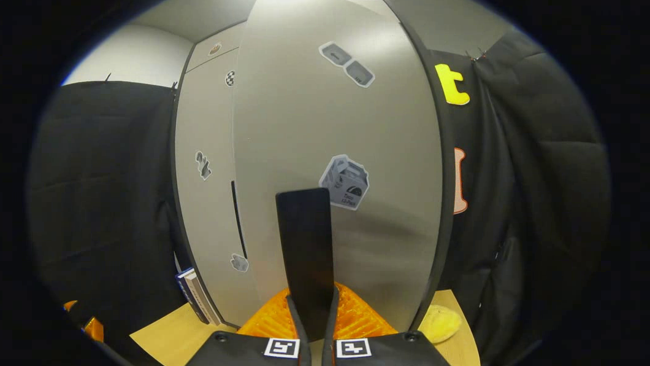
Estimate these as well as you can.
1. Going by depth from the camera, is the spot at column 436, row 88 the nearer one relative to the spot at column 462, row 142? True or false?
true
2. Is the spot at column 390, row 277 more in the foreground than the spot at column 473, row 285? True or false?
true
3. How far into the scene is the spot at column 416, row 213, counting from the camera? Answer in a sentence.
That's 14.7cm.
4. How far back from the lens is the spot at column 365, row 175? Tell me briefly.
Around 14.7cm.
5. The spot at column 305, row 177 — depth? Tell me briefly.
Around 14.8cm.
